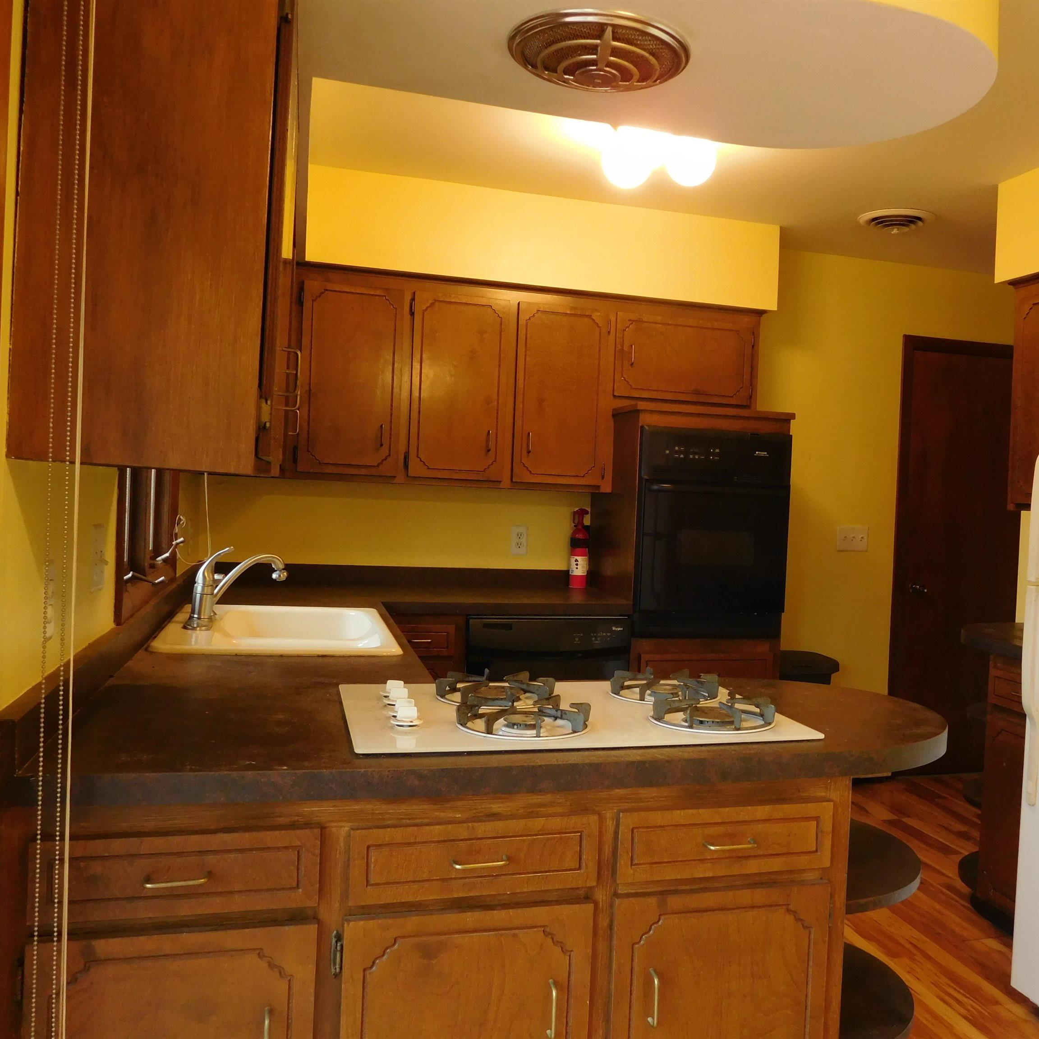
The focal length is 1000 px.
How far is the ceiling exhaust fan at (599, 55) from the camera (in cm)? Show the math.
Edge pixels: (508, 49), (690, 49)
Actual size: about 31.3 cm
Size in pixels = 690 - 508 = 182 px
Distance from the camera = focal length * actual size / size in pixels = 1000 * 31.3 / 182 = 172.0 cm
